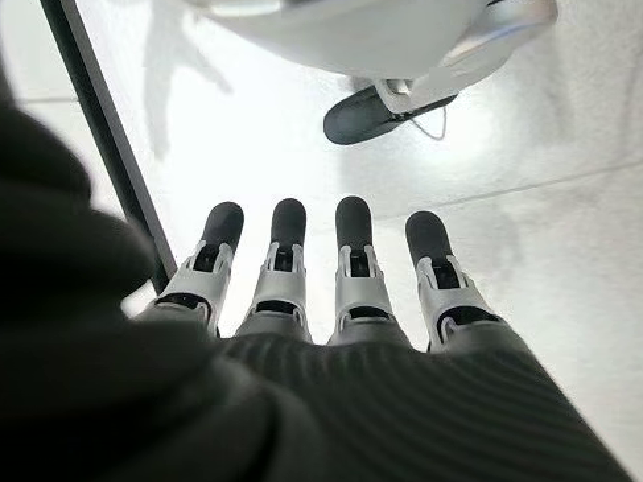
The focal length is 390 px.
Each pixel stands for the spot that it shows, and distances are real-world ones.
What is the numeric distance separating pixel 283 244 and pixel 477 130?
17.98 inches

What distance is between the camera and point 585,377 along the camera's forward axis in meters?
0.589

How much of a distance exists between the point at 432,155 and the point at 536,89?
137 millimetres

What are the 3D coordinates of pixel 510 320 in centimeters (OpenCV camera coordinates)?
(26.5, 11.1, 58.8)

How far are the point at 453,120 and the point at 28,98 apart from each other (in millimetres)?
535

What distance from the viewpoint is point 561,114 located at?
0.484m

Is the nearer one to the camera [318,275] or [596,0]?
[596,0]

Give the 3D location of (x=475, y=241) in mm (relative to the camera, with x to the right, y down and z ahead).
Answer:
(212, -1, 562)

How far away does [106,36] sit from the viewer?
22.73 inches

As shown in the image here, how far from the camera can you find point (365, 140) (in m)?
0.540

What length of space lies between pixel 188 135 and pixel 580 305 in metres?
0.613

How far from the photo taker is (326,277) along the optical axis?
638 millimetres

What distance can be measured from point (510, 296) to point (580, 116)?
24.7 cm

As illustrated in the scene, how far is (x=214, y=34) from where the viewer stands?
1.783 feet

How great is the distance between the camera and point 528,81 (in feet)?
1.575

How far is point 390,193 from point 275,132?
0.627 feet

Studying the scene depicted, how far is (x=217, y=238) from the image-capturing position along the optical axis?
4.70 inches

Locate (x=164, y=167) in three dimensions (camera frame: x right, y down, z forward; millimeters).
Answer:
(-263, -124, 632)

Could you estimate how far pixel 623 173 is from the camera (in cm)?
48.9
